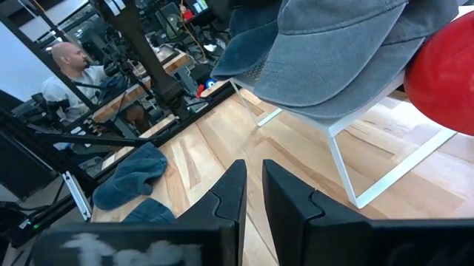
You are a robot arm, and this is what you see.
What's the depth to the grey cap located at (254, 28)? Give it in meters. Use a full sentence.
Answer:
Relative to the camera, the grey cap located at (254, 28) sits at a depth of 0.346 meters.
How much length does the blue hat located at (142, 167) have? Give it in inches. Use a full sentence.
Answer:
The maximum extent of the blue hat located at (142, 167) is roughly 8.2 inches.
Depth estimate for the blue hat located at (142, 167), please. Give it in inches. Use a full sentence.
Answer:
Looking through the camera, the blue hat located at (142, 167) is about 25.7 inches away.
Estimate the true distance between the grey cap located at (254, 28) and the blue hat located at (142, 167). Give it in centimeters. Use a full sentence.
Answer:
Taking depth into account, the grey cap located at (254, 28) and the blue hat located at (142, 167) are 48.1 centimeters apart.
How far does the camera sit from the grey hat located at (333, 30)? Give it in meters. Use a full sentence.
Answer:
The grey hat located at (333, 30) lies at roughly 0.223 meters from the camera.
